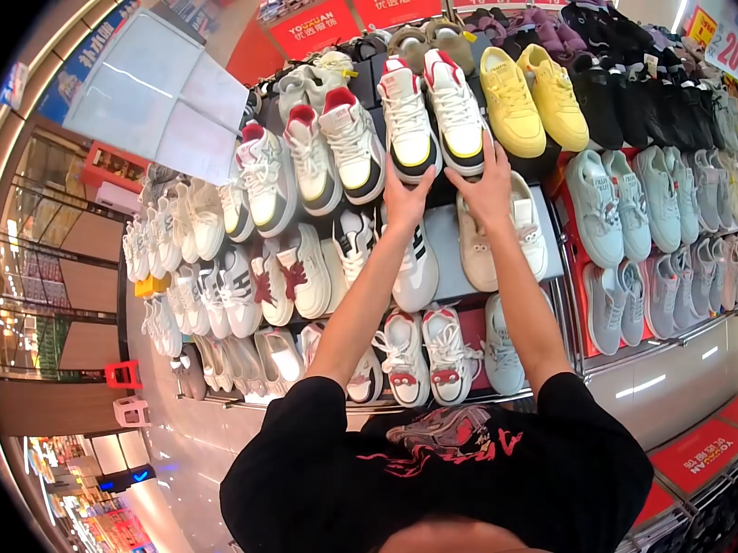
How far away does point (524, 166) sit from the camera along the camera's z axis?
0.573 metres

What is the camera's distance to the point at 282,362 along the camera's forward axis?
74.6 centimetres

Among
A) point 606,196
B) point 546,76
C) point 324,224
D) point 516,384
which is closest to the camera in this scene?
point 546,76

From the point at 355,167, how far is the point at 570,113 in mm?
426

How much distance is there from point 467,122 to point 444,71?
103 mm

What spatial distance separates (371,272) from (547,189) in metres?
0.536

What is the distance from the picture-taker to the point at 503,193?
0.407 metres

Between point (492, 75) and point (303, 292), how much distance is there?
1.969 feet

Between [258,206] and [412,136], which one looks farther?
[258,206]

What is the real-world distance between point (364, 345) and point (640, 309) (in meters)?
0.654

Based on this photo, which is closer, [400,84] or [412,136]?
[400,84]

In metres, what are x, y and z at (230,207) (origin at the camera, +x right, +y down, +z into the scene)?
(-0.324, -0.157, 0.589)

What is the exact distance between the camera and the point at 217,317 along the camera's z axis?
2.287 ft

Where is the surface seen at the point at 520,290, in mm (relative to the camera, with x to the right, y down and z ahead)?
(225, 22, 381)

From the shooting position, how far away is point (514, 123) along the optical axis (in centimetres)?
40.1

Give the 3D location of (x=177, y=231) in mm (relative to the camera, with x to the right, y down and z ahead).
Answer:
(-537, -123, 653)

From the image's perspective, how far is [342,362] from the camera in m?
0.403

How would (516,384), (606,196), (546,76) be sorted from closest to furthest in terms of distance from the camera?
(546,76) < (606,196) < (516,384)

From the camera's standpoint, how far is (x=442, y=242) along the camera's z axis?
593 millimetres

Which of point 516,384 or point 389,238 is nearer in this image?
point 389,238

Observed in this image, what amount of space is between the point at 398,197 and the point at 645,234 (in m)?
0.547

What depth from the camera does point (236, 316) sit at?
2.221 ft

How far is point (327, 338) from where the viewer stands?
1.350 feet
